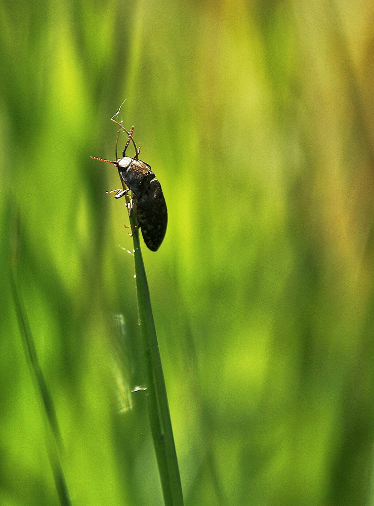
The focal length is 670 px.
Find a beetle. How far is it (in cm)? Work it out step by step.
Location: (141, 193)
Edge pixels: (114, 120), (160, 244)
Size in pixels = √((160 − 114)² + (244 − 120)²) = 132 px
Physical size ≈ 1.8 cm
Depth = focal length × physical size / size in pixels = 670 × 1.8 / 132 = 9.1 cm
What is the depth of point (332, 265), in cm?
9.0
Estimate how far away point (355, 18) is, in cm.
9.2
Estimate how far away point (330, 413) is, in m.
0.08
